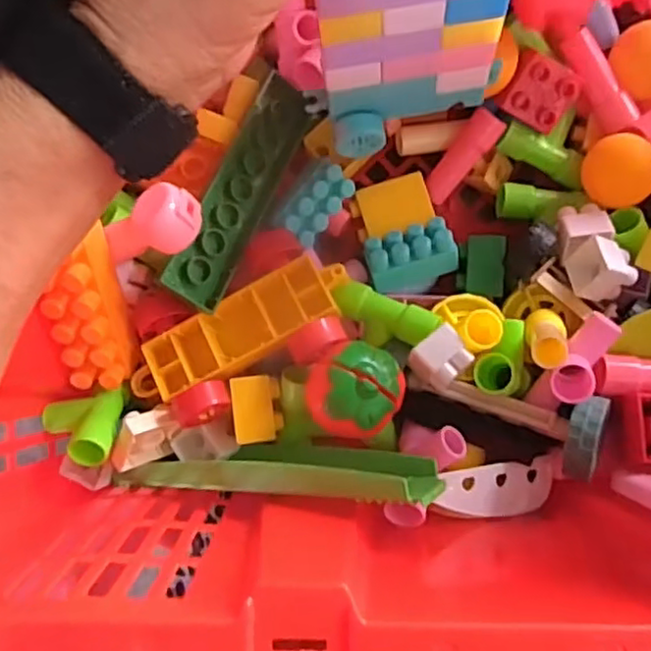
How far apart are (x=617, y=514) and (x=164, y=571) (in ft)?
0.66

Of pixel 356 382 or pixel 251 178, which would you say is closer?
pixel 356 382

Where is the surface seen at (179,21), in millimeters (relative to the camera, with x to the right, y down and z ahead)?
(-38, -79, 173)

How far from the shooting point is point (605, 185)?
0.35 metres

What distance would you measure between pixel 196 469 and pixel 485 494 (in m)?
0.14

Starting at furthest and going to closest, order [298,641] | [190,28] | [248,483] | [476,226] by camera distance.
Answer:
[476,226]
[248,483]
[298,641]
[190,28]

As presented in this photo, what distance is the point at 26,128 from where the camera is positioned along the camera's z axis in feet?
0.57

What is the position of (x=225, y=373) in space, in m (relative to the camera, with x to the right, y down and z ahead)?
(-0.049, 0.023, 0.325)

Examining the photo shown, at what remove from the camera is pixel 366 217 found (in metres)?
0.37

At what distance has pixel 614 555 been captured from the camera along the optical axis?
27.9 centimetres

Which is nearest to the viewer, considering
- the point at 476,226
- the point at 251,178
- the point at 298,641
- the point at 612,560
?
the point at 298,641

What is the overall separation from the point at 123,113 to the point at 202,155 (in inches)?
6.79

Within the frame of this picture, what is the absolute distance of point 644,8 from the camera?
0.37 metres

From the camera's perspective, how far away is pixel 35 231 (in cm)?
19.2

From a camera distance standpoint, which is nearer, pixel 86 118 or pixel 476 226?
pixel 86 118

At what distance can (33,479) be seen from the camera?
33.1 centimetres

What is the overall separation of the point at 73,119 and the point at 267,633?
0.17 m

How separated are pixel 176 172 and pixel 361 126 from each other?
103 millimetres

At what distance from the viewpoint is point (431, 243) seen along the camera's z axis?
0.35 meters

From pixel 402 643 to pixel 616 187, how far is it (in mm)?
248

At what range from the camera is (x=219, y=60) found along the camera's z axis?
0.617ft

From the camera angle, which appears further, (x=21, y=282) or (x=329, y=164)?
(x=329, y=164)

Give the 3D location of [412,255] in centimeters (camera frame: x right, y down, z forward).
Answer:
(4.6, -3.6, 34.9)
